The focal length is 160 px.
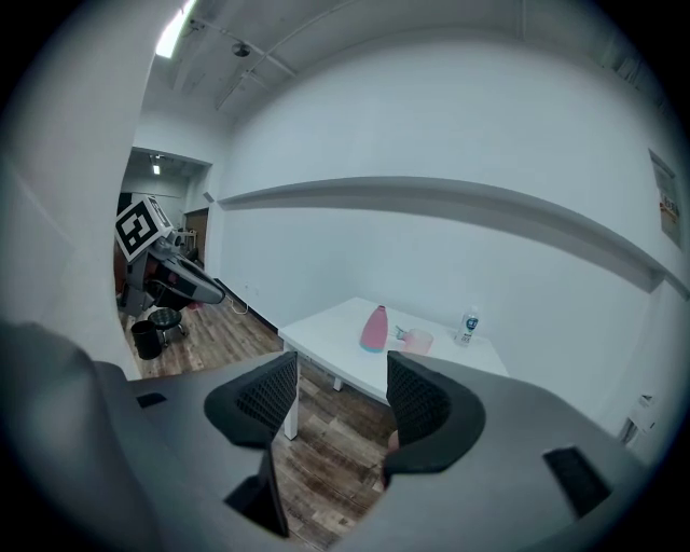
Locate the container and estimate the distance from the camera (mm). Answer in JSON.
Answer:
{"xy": [374, 330], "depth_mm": 502}

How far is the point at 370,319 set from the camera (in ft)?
1.713

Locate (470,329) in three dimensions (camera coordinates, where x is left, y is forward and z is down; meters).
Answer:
(-0.541, 0.571, 0.236)

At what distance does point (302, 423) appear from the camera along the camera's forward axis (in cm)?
80.6

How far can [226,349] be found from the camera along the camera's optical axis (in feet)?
4.130

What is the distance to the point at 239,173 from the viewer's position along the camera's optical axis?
69.87 inches

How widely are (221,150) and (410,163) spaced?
10.732ft

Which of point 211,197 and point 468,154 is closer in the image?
point 468,154

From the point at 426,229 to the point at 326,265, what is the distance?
74.9cm

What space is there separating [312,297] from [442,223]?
109.0cm

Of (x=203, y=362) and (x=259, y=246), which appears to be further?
(x=259, y=246)

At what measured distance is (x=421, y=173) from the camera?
2.336ft

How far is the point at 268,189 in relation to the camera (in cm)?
142.6

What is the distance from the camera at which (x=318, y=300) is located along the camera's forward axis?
1.320 meters

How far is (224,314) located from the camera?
1.810 metres

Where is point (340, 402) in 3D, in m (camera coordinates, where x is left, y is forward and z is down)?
(0.018, 1.017, 0.942)

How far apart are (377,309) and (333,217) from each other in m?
0.890

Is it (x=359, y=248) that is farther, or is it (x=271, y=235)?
(x=271, y=235)
